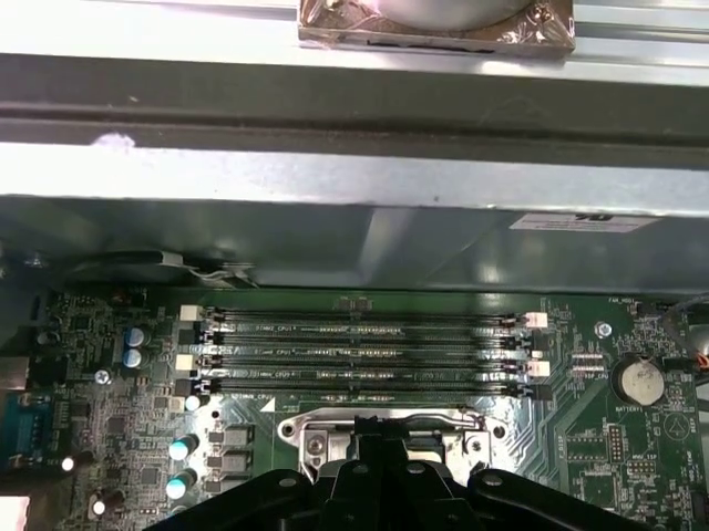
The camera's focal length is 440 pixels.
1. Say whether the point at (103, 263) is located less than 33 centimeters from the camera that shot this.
Yes
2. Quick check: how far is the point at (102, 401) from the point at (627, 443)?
23.9 centimeters
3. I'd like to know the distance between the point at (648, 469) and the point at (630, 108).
20.5 centimeters
